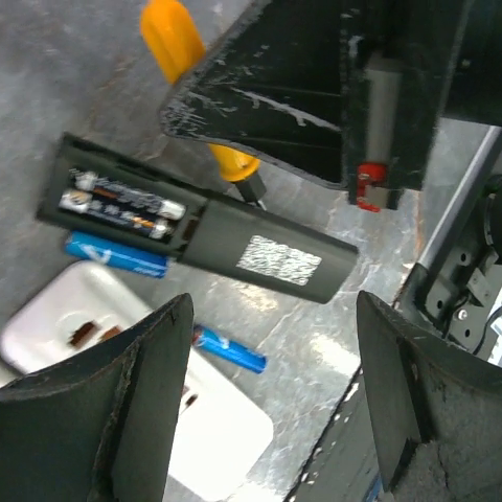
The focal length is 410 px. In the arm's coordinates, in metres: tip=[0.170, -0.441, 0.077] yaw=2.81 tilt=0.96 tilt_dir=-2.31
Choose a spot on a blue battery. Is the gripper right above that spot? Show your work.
Blue battery: at (86, 246)
Spot straight below the gripper: (208, 289)
Error right in the image ~ -0.057 m
Error up in the image ~ 0.023 m
Image right, in the arm's axes = (cos(yaw), sin(yaw)) = (cos(2.81), sin(2.81)) = (-0.946, 0.326)
Image up, in the arm's axes = (-sin(yaw), cos(yaw)) = (-0.326, -0.946)
Move = error right * image right + error up * image up = -0.057 * (-0.946, 0.326) + 0.023 * (-0.326, -0.946) = (0.046, -0.040) m
Goal = tip + move = (0.170, -0.441) + (0.046, -0.040) = (0.216, -0.481) m
Length of the move = sqrt(0.046**2 + (-0.040)**2) = 0.061 m
Lined up (within 0.02 m)? 0.061 >= 0.02, so no
